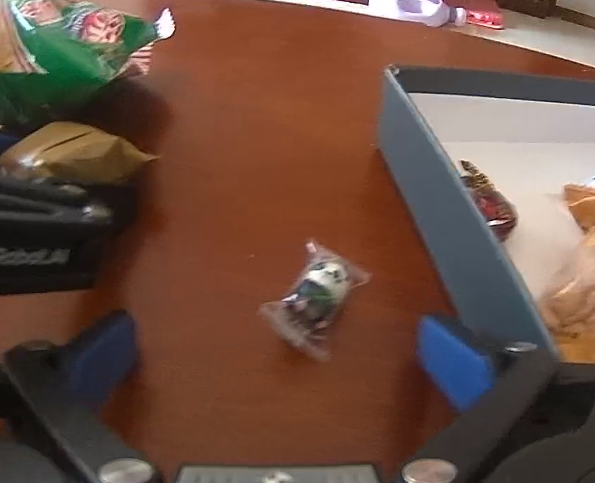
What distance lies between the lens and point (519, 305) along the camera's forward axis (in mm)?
136

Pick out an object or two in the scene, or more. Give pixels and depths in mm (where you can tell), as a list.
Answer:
- small panda candy [320,289]: 167 mm
- grey box [439,187]: 182 mm
- tan packet [68,152]: 181 mm
- dark red candy [488,201]

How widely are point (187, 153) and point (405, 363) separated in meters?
0.138

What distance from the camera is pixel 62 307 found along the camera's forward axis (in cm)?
16.9

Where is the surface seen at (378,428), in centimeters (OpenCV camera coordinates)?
(2.5, 5.7, 15.0)

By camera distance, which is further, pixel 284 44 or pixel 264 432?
pixel 284 44

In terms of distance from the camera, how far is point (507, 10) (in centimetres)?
188.7

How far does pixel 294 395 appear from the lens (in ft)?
0.511

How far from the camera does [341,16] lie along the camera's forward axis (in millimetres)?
377

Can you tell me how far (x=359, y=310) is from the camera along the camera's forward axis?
0.182 m

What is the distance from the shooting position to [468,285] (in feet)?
0.552

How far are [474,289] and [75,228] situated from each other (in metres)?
0.123

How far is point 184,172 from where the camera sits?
0.744ft

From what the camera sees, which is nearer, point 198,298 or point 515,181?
point 198,298

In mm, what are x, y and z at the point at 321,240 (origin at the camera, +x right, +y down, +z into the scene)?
(10, -1, 204)

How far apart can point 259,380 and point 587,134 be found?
0.784 ft

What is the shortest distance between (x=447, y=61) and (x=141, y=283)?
10.41 inches

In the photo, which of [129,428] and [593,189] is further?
[593,189]
